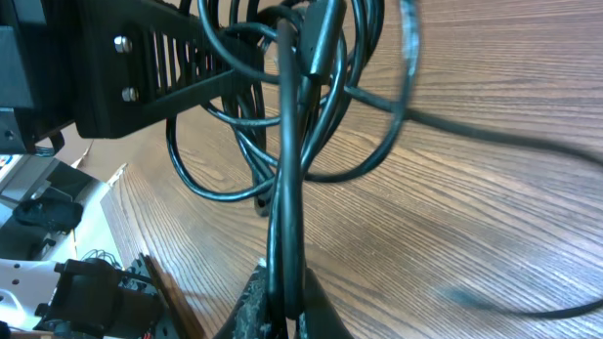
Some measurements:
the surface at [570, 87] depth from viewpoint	12.7 in
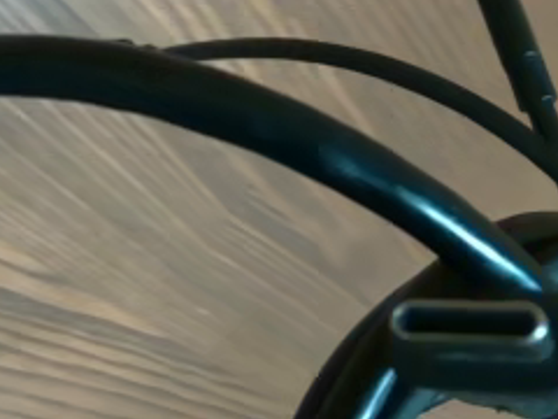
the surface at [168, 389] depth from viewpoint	16.5 in
